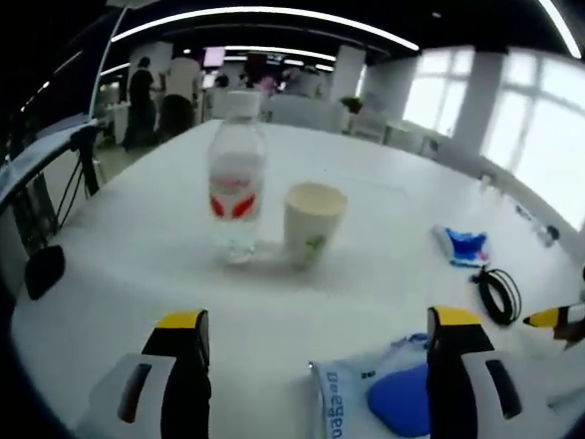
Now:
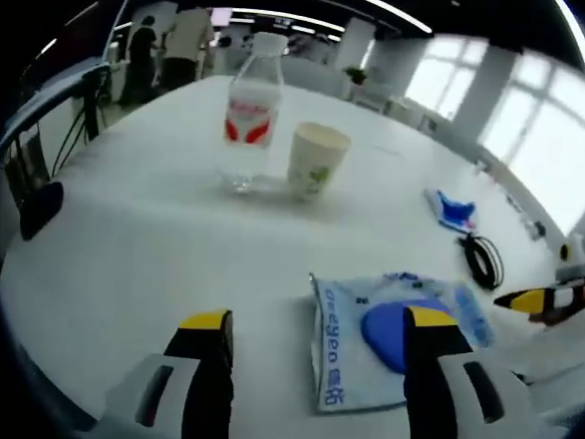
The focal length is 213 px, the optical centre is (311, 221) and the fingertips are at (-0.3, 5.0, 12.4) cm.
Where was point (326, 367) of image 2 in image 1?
out of view
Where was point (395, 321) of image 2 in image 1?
[403, 390]
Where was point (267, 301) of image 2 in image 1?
[268, 383]
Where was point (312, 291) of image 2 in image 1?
[313, 376]
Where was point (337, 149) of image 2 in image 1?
[331, 215]
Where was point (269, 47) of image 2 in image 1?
[244, 108]
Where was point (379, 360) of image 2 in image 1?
[387, 429]
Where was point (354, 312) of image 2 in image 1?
[359, 388]
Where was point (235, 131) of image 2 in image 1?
[221, 206]
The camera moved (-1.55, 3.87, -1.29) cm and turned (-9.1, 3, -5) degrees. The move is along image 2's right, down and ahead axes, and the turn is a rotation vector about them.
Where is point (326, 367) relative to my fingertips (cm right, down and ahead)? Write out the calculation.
Same point in image 1: out of view, so can't triangulate
Depth ~ 12.1 cm
Right of the camera ~ 1.0 cm
Down from the camera ~ 10.0 cm
Offset = (right, down, depth) - fingertips = (1.0, 10.0, 12.1) - (-0.3, 5.0, 12.4) = (1.3, 5.0, -0.3) cm
If I closed now, would that point be between the fingertips? no
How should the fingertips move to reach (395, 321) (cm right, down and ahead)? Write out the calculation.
Same point in image 1: (403, 390)
Lens distortion: too large to triangulate
Depth ~ 16.5 cm
Right of the camera ~ 7.5 cm
Down from the camera ~ 9.0 cm
Offset = (right, down, depth) - fingertips = (7.5, 9.0, 16.5) - (-0.3, 5.0, 12.4) = (7.8, 4.0, 4.1) cm
If I closed now, would that point be between the fingertips? no
